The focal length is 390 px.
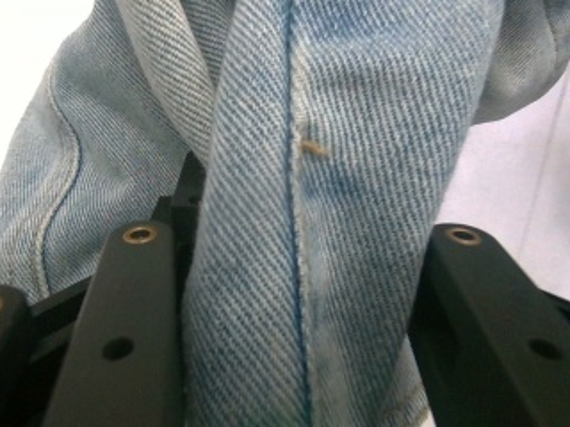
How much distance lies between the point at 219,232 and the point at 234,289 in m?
0.010

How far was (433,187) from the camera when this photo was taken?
7.6 cm

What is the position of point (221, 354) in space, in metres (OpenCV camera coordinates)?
(-0.011, 0.024, 0.066)

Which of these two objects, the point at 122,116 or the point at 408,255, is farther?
the point at 122,116

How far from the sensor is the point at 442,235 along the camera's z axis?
0.083 meters

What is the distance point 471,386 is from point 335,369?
0.023m

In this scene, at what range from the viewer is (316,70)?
0.074m

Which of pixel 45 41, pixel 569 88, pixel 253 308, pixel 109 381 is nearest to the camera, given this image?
pixel 109 381

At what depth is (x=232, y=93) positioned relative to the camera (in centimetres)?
7.1

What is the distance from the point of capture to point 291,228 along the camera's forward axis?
0.228 feet

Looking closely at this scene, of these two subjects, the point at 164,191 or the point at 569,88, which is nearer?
the point at 164,191

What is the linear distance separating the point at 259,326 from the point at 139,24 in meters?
0.069

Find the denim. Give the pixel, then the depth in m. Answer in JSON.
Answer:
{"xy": [341, 107], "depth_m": 0.075}

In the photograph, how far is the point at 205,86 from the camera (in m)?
0.082

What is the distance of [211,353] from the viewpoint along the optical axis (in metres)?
0.066

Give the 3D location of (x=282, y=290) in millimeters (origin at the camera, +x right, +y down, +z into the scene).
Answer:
(-1, 13, 68)

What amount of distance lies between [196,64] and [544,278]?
0.889 ft

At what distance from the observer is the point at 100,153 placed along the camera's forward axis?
0.342ft
